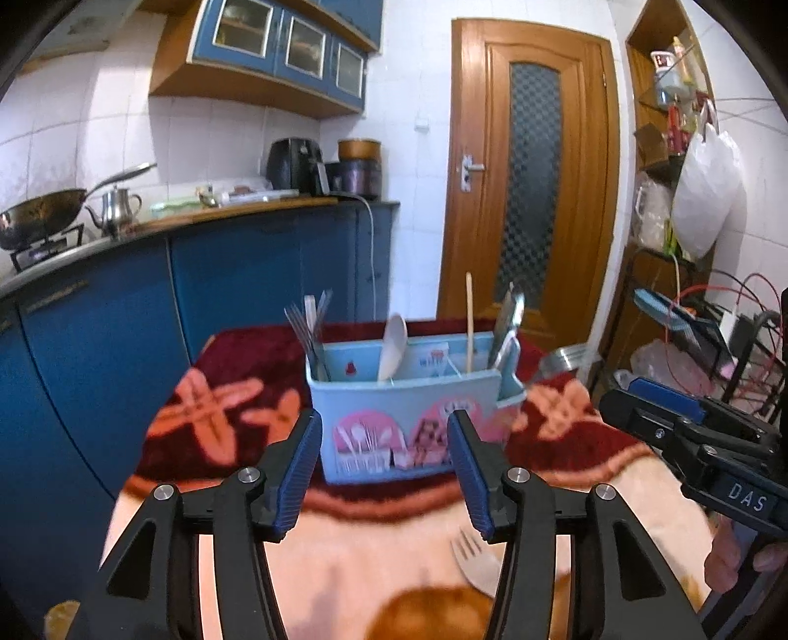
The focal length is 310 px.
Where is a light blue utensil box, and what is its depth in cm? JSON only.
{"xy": [384, 432], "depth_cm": 22.5}
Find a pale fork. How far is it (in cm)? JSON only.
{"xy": [480, 565], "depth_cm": 17.1}
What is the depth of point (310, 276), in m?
1.04
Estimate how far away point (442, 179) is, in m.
1.39
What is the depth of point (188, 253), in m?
0.57
